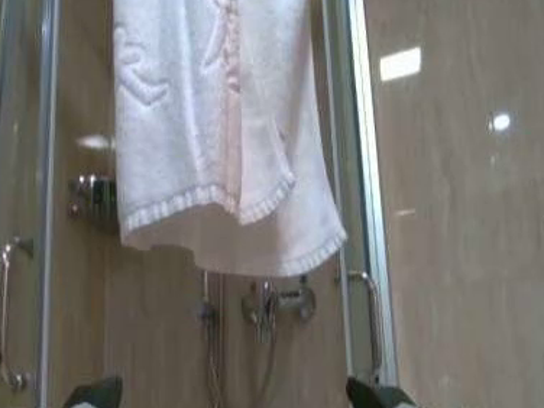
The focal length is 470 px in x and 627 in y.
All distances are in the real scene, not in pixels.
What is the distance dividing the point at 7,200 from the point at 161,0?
298mm

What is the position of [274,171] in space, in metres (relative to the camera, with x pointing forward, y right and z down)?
(0.635, 0.003, -0.033)

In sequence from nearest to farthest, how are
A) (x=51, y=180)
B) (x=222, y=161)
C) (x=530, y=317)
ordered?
(x=222, y=161) < (x=51, y=180) < (x=530, y=317)

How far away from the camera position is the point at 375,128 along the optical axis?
1.30 metres

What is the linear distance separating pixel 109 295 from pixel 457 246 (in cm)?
104.0

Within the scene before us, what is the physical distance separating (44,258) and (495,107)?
1.10m

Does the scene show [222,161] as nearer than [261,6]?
Yes

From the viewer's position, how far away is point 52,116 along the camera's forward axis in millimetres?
657

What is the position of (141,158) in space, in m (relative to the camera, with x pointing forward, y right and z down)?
(0.559, -0.158, -0.042)

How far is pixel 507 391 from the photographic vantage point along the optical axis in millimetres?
1130

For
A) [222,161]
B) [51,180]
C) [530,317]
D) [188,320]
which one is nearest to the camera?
[222,161]

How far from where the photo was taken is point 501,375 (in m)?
1.14

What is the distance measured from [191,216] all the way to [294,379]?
2.725 feet

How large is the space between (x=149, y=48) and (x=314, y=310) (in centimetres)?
83.9

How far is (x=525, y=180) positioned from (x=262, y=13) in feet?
2.66

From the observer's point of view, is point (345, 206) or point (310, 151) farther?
point (345, 206)

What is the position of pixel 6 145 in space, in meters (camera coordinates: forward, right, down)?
(0.636, -0.379, -0.064)

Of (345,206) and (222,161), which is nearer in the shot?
(222,161)

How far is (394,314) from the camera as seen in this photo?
123.1 cm

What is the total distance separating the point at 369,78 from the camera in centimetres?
136.6

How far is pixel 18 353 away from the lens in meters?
0.57

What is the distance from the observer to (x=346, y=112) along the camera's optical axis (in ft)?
3.12

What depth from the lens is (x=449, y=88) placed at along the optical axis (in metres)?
1.30
